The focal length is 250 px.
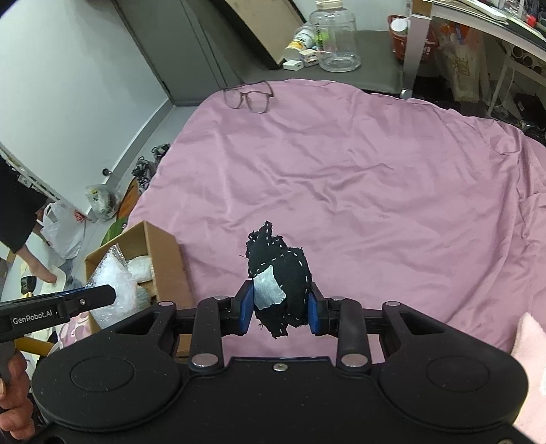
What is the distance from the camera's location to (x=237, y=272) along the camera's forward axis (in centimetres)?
36.9

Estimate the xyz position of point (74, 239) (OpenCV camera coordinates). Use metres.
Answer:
(-1.173, 0.085, 1.095)

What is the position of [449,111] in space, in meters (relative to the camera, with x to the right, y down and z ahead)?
(0.339, -0.228, 0.393)

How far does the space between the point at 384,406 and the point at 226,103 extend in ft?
2.056

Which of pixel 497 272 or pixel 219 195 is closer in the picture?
pixel 497 272

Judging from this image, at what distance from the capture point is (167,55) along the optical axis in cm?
111.4

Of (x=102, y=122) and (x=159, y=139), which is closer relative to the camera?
(x=102, y=122)

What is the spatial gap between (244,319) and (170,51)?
1.532 metres

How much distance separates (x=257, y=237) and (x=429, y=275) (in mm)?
261

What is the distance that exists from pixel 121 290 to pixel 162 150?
106.5 centimetres

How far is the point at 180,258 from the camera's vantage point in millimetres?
372

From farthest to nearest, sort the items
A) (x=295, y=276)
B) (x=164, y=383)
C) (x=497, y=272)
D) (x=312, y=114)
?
(x=312, y=114), (x=497, y=272), (x=295, y=276), (x=164, y=383)

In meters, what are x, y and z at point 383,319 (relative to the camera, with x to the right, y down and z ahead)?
(0.039, 0.036, 0.085)

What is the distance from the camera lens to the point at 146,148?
1359mm

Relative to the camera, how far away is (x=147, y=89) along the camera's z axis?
1.271 meters

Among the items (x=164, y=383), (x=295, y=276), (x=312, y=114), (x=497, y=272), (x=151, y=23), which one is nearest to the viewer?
(x=164, y=383)

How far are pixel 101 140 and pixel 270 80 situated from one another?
1.080 m

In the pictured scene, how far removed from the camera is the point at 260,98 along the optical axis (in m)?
0.513

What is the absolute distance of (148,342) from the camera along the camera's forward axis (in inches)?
2.38

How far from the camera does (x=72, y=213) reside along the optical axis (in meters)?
1.088

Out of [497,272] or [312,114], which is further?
[312,114]

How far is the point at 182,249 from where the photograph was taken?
41.1cm

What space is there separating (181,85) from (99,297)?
157.3cm
